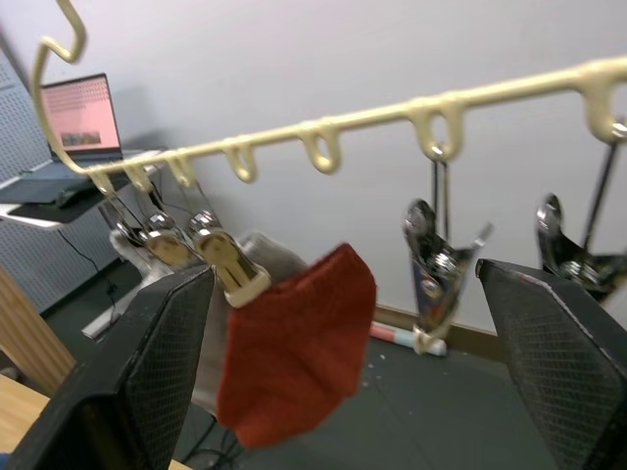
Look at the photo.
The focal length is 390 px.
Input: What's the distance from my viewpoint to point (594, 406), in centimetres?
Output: Looks like 6.4 centimetres.
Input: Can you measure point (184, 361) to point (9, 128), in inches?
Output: roughly 65.1 inches
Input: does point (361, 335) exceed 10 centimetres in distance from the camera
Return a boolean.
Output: True
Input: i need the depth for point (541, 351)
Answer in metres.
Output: Somewhere near 0.077 metres.
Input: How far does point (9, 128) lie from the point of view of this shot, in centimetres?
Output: It's roughly 131.2 centimetres from the lens.
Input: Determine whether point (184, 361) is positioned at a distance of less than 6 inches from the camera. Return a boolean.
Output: True
